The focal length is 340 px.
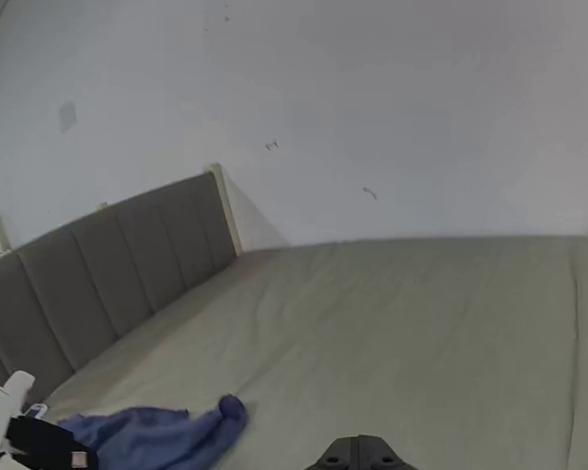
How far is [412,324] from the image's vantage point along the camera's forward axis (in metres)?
0.583

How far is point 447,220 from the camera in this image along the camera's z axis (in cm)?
100.9

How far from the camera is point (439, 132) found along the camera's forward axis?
0.945m

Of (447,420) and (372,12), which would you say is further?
(372,12)

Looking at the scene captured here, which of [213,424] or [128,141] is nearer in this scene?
[213,424]

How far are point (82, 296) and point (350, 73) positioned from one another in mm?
1010

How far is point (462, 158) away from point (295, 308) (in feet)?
2.201

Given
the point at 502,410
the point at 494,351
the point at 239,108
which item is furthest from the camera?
the point at 239,108

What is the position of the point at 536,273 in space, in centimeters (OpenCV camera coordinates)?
(55.7, 6.9, 64.3)

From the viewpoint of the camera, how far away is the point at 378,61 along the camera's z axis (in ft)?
3.167

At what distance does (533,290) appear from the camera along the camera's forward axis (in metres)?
0.579

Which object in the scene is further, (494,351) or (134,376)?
(134,376)

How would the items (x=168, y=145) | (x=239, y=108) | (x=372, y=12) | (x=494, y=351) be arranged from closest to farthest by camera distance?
(x=494, y=351) → (x=372, y=12) → (x=239, y=108) → (x=168, y=145)

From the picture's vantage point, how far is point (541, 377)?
355 millimetres

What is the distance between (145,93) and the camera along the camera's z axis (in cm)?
143.0

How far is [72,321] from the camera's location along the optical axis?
0.760 meters

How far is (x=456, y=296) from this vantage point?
0.638 meters

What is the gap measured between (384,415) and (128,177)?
5.507 feet

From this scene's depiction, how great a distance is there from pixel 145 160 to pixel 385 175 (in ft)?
3.701

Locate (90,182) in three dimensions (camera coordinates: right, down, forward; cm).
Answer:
(-120.3, -35.1, 180.6)

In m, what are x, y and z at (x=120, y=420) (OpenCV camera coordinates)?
(-0.311, 0.293, 0.477)

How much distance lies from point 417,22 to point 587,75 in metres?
0.526

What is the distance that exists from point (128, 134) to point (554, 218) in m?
1.817
